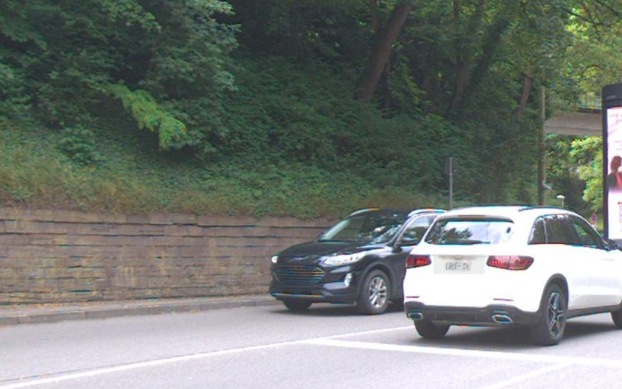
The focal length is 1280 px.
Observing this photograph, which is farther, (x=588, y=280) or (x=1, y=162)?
(x=1, y=162)

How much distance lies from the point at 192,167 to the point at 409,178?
21.0ft

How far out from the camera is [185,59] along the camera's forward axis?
2617 cm

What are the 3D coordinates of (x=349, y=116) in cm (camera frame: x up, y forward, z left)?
(176, 3050, -93)

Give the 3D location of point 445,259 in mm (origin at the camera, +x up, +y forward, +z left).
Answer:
(-731, 15007, -1581)

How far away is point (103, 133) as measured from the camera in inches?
1019

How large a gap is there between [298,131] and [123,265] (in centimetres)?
614

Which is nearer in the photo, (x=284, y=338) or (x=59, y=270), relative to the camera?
(x=284, y=338)

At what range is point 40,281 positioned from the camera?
22.6m

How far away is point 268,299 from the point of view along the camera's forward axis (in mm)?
22311

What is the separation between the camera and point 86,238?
77.1 ft

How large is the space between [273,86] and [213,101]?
12.9 ft

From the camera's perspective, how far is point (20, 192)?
2266cm

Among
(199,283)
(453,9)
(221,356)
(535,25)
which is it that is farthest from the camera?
(453,9)

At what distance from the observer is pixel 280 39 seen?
3227 centimetres

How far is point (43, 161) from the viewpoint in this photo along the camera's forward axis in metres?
23.6

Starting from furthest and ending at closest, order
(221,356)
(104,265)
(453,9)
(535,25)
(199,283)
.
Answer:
(453,9) > (535,25) > (199,283) > (104,265) > (221,356)

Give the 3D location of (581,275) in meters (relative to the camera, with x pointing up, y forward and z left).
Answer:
(-0.98, 16.07, -3.44)

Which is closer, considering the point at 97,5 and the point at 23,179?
the point at 23,179

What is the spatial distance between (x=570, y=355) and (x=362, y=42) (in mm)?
22977

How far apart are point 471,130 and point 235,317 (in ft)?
53.1

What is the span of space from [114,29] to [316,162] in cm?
555

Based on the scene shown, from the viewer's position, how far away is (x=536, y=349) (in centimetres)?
1492
